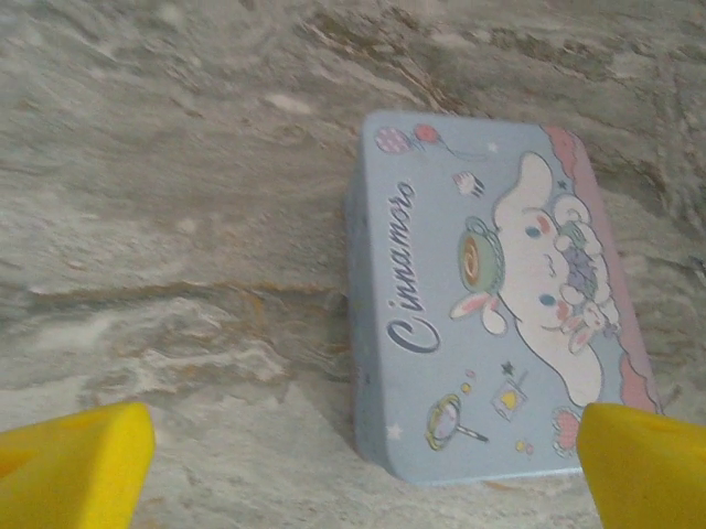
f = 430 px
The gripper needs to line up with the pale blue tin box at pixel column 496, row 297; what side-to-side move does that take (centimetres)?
right by 6.0 centimetres
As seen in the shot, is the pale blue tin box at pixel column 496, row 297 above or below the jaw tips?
above
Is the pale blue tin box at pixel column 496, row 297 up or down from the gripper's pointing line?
down
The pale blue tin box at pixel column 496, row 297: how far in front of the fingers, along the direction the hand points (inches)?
about 4.0 inches
